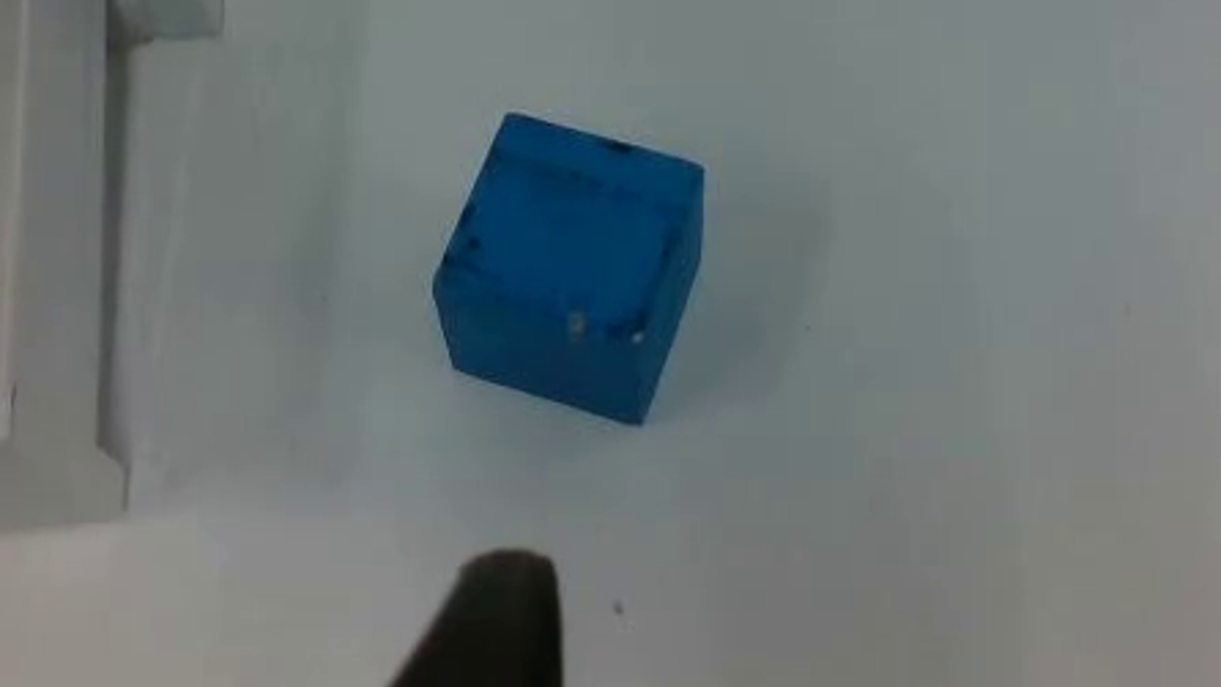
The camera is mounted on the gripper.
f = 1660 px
The camera sees the blue block at a depth of 14.7 in.
The physical width of the blue block comes out to 2.3 in.
